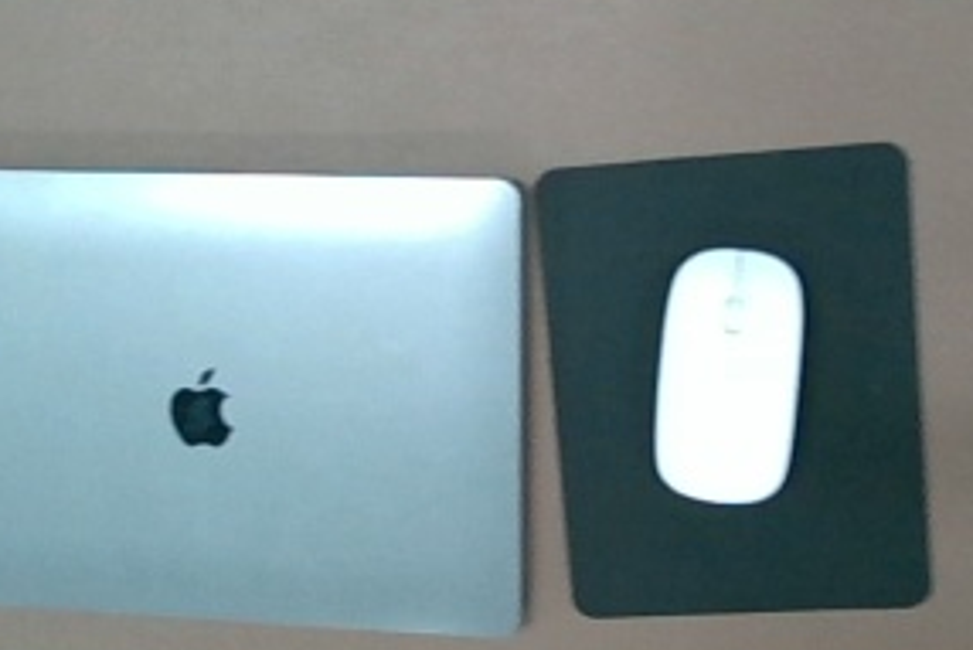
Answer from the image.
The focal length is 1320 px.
Input: Longest side of the white mouse — how long? A rough figure will do.
Output: approximately 112 mm
Input: Estimate the white mouse's real width, not how big it looks in the image. A rough figure will do.
Output: approximately 59 mm
